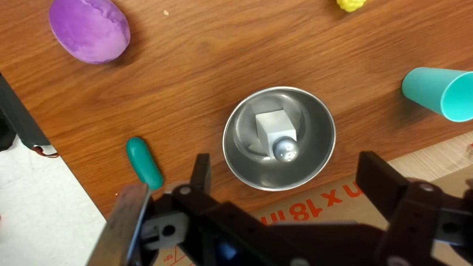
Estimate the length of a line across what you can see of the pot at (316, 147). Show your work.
True span ≈ 12.2 cm
Edges: (278, 87), (278, 191)
Span in the image = 191 - 87 = 104 px
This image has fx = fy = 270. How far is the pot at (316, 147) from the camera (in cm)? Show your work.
Depth = focal length × true span / span in the image = 270 × 12.2 / 104 = 31.7 cm
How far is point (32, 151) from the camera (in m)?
1.082
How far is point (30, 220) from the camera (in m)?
1.208
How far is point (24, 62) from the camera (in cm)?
28.8
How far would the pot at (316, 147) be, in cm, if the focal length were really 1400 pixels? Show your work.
Depth = focal length × true span / span in the image = 1400 × 12.2 / 104 = 164.2 cm
